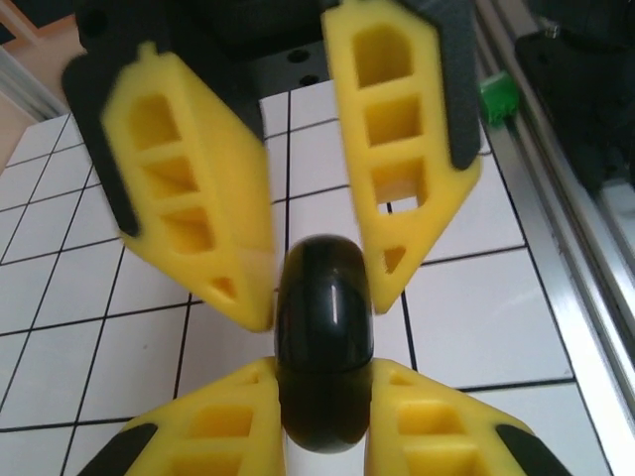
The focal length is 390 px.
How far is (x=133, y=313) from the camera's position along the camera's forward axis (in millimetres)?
391

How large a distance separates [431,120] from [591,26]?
276 millimetres

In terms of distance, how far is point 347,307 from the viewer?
7.5cm

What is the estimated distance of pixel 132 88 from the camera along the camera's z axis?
0.08 m

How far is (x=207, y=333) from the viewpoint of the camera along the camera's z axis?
1.152 feet

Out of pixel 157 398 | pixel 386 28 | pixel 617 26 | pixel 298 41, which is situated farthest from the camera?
pixel 157 398

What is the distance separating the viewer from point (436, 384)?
0.08 meters

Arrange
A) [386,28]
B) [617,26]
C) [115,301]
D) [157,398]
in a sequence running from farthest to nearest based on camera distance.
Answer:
[115,301] → [157,398] → [617,26] → [386,28]

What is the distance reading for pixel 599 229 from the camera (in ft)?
0.95

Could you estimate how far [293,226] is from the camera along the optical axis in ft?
1.26

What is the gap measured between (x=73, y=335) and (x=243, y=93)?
388 millimetres

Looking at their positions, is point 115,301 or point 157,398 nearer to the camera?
point 157,398

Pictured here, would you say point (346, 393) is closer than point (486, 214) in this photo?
Yes

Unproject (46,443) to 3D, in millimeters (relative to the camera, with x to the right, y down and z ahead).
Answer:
(-240, 181, 346)

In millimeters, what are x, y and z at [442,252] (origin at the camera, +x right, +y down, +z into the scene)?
(103, 10, 321)

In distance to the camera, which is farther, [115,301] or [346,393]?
[115,301]

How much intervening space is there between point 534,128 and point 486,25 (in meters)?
0.17

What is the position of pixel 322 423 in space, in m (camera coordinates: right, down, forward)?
(0.001, 0.036, 0.076)

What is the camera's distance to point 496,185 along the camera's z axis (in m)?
0.34

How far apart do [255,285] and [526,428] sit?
0.06 meters

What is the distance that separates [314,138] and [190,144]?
1.221ft

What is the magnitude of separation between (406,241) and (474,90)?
3.1 cm

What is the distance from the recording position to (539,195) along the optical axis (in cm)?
33.0
